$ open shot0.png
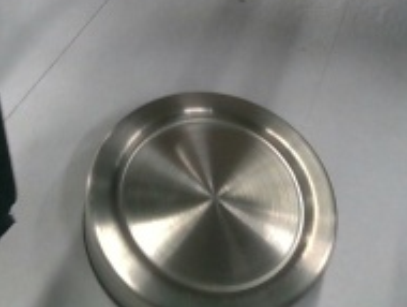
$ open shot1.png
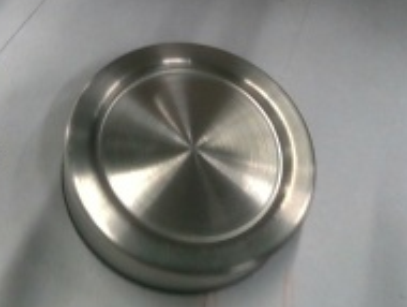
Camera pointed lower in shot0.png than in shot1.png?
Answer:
No
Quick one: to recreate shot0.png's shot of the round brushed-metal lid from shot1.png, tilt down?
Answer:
No
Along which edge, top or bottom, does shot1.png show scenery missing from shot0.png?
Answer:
Bottom
